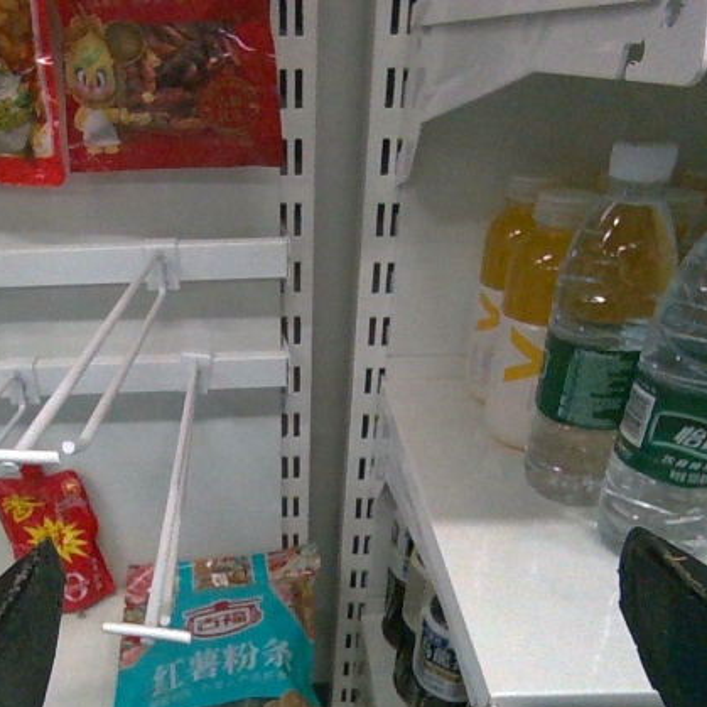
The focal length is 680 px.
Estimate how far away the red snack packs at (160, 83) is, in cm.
44.6
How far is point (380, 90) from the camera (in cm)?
49.8
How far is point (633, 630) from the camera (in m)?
0.10
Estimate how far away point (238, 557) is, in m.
0.69
